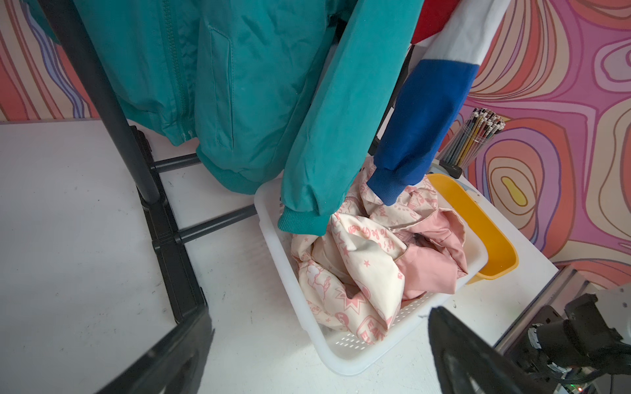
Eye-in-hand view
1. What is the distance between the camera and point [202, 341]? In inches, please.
3.5 in
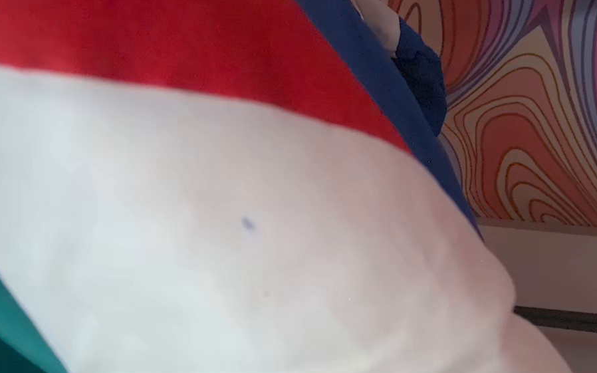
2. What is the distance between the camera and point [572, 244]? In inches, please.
21.2 in
